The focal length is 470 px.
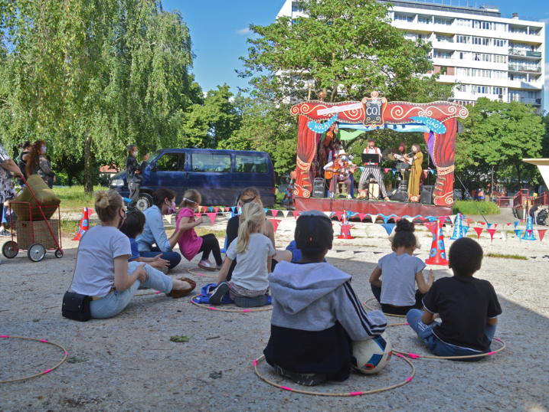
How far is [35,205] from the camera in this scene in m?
7.27

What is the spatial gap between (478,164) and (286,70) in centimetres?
2597

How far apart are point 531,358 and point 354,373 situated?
4.64ft

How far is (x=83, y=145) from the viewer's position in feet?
90.4

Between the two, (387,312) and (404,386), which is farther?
(387,312)

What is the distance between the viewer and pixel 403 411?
265cm

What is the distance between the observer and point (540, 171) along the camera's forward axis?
21.9 metres

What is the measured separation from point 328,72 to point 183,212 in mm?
18888

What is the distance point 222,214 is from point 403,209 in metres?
6.12

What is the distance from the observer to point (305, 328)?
113 inches

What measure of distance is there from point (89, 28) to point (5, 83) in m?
5.42

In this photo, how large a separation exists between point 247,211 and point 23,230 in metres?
4.63

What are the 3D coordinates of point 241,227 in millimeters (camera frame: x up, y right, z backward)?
(-214, -323, -4584)

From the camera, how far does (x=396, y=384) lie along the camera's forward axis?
2990mm

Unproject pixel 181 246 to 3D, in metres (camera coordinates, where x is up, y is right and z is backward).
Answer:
(-0.56, -1.29, -6.49)

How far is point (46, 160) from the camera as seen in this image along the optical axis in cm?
992

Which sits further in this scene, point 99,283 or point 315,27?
point 315,27

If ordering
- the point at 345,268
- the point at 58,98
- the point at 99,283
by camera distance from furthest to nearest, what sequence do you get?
the point at 58,98
the point at 345,268
the point at 99,283

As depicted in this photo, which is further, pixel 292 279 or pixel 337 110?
pixel 337 110

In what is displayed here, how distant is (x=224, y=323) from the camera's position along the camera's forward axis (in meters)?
4.28

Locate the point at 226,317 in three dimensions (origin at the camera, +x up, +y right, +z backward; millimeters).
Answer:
(-1065, -461, -4473)

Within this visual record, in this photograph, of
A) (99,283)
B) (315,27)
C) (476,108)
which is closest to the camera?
(99,283)

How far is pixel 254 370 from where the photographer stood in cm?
321
